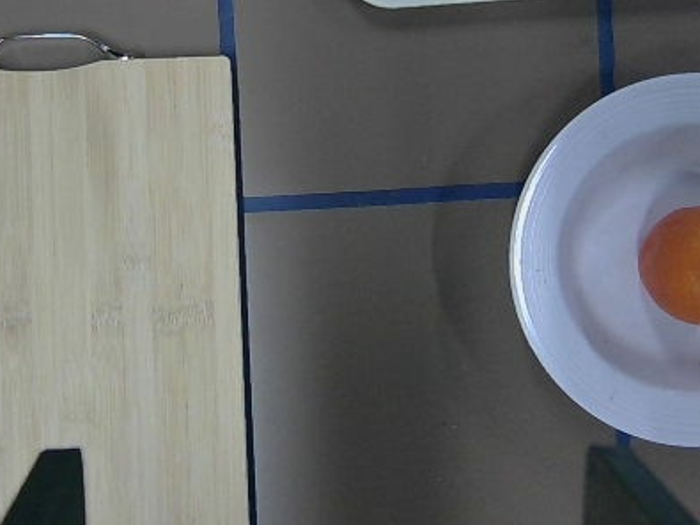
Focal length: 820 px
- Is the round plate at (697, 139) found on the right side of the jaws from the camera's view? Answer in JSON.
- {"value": true}
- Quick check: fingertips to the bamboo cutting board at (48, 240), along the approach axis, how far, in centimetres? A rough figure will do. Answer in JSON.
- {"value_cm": 36}
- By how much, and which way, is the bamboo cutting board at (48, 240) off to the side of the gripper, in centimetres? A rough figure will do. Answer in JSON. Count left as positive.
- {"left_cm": 15}
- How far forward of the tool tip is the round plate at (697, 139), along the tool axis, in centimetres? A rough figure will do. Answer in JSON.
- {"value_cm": 35}
